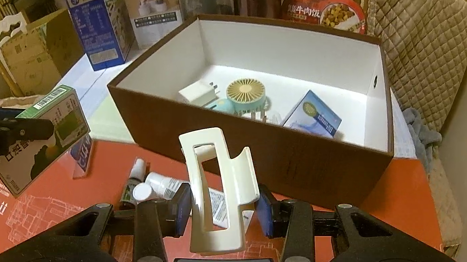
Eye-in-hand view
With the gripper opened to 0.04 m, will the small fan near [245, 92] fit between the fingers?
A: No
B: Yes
A
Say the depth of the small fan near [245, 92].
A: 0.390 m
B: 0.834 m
A
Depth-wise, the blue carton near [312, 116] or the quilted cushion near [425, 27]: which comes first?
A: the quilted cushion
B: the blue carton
B
